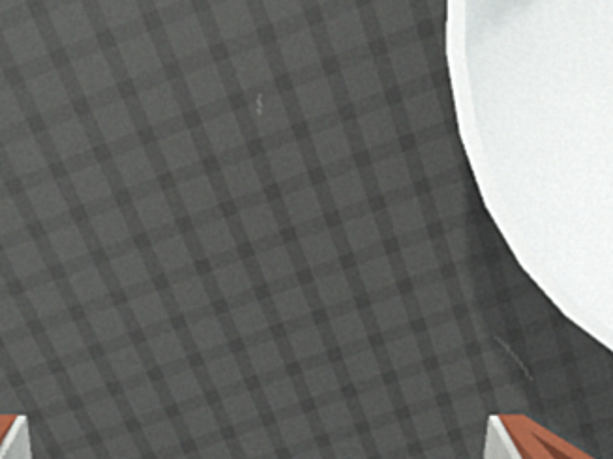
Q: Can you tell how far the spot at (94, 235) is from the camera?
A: Around 19.7 cm.
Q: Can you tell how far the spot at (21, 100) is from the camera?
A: Around 18.8 cm.
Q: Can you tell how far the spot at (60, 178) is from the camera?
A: Around 19.3 cm.
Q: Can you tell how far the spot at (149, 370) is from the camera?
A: Around 20.7 cm.
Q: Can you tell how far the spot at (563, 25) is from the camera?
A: Around 18.4 cm.
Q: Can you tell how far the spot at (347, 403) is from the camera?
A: Around 21.3 cm.
